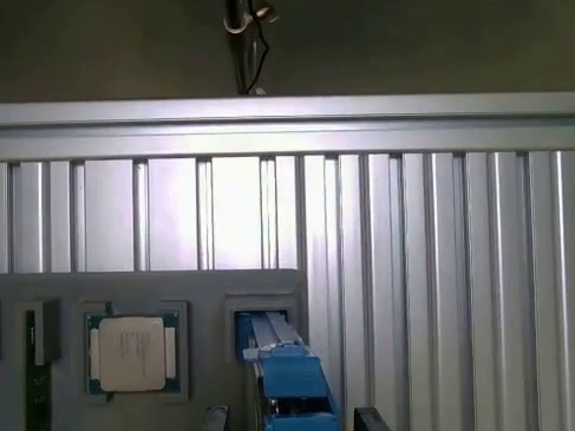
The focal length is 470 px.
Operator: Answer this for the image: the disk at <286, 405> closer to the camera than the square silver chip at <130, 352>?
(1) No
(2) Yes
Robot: (2)
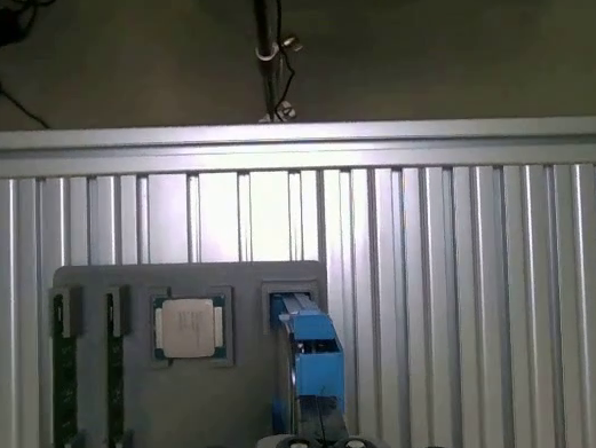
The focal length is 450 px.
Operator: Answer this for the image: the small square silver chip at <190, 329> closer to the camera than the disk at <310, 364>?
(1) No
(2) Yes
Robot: (1)
